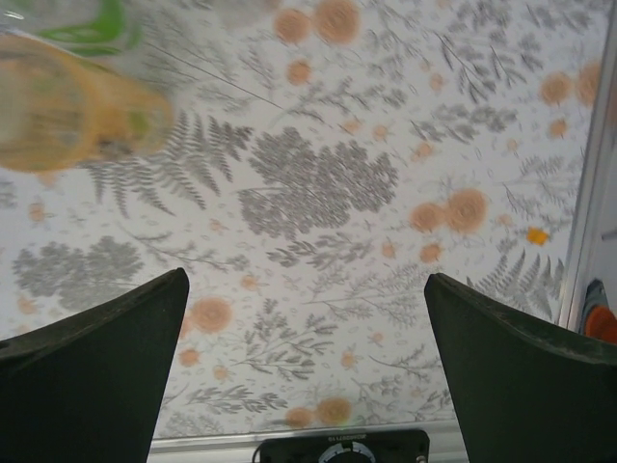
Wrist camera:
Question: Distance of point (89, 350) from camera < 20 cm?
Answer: Yep

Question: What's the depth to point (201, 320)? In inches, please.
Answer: 15.4 in

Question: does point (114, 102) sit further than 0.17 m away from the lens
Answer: Yep

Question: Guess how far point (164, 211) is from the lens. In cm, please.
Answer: 36.0 cm

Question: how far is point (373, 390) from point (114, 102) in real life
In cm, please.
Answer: 39.6 cm

